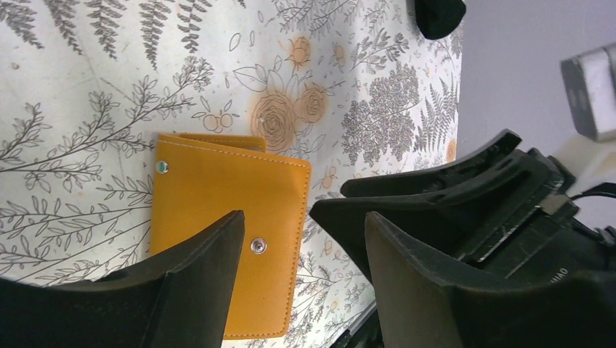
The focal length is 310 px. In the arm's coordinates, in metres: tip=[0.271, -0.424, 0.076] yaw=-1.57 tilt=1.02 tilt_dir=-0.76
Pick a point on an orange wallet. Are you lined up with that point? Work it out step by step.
Orange wallet: pixel (219, 177)
Spot straight below the gripper: (278, 208)
Gap right in the image ~ -0.022 m
Gap up in the image ~ 0.017 m
Image right, in the arm's axes = (cos(yaw), sin(yaw)) = (cos(-1.57), sin(-1.57)) = (0.001, -1.000)
Image up, in the arm's axes = (-sin(yaw), cos(yaw)) = (1.000, 0.001)
Move = gap right * image right + gap up * image up = -0.022 * (0.001, -1.000) + 0.017 * (1.000, 0.001) = (0.017, 0.022) m
Target = tip + move = (0.271, -0.424) + (0.017, 0.022) = (0.288, -0.402) m
Length of the move = sqrt(0.017**2 + 0.022**2) = 0.028 m
Lined up (within 0.02 m)? 0.028 >= 0.02, so no
